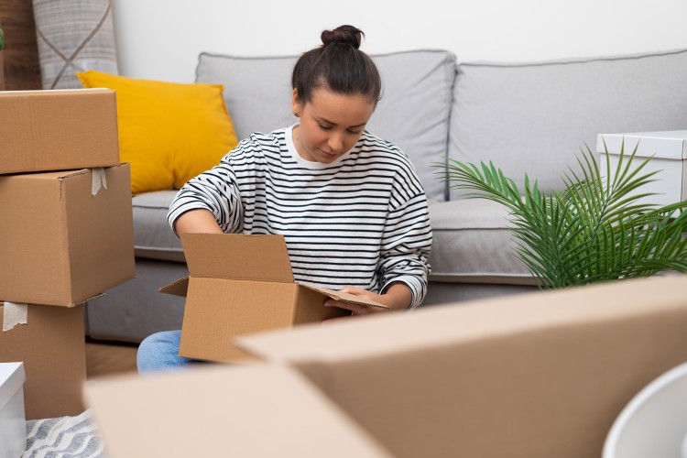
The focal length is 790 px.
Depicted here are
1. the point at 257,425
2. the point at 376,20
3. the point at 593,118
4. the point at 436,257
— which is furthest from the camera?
the point at 376,20

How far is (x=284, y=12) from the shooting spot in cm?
286

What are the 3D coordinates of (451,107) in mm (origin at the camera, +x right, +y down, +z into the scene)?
(334, -376, 2451)

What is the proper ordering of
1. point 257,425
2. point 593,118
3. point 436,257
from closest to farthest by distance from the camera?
point 257,425, point 436,257, point 593,118

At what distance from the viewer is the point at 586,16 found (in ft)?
8.34

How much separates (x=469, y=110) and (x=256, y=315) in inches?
55.4

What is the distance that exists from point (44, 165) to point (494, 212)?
1.00m

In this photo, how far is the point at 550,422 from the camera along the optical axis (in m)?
0.47

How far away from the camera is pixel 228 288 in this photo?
1174mm

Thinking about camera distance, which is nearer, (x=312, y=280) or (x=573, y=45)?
(x=312, y=280)

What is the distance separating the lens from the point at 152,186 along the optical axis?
2.29 m

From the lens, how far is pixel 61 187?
1526 mm

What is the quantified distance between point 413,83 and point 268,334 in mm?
2082

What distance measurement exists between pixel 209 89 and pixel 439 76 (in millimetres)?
718

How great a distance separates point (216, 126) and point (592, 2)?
1.26m

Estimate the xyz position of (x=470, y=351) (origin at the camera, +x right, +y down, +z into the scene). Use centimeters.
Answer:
(7, 7, 42)

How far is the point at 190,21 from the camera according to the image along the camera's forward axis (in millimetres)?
2967

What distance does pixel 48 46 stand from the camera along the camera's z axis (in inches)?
111

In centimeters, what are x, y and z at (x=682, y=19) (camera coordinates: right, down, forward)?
(105, -65, 245)

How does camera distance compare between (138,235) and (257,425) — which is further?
(138,235)

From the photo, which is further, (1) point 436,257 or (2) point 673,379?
(1) point 436,257

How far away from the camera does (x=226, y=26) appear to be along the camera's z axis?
9.62 ft

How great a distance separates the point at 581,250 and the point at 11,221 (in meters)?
1.07
